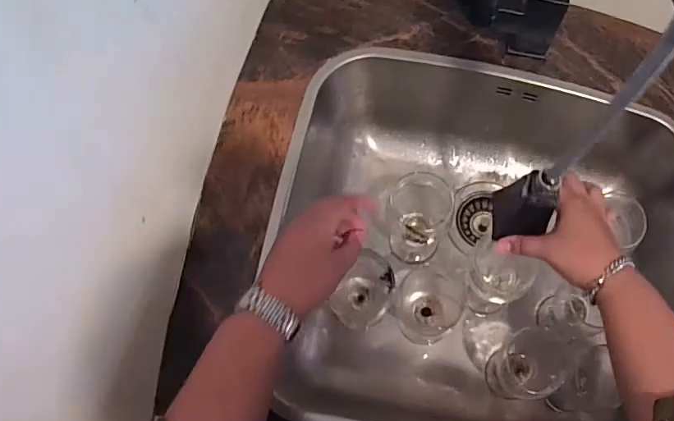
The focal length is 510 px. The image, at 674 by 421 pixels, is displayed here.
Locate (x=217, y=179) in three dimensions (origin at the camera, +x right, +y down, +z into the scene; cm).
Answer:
(-13.2, -3.8, 55.0)

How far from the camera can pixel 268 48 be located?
601 millimetres

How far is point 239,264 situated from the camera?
511 millimetres

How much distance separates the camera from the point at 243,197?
53.6 centimetres

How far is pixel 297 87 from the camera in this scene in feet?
1.883

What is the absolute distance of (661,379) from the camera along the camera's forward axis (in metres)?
0.298

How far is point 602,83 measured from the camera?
537 mm

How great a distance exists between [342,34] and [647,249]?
0.462 m

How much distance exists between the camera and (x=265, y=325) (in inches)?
15.21

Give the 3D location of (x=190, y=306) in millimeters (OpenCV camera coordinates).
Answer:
(-154, 95, 505)

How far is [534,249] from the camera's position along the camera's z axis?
0.428 m

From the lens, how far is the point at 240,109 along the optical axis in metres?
0.574

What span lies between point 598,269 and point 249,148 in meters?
0.378

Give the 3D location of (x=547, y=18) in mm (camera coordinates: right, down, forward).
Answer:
(217, -221, 490)
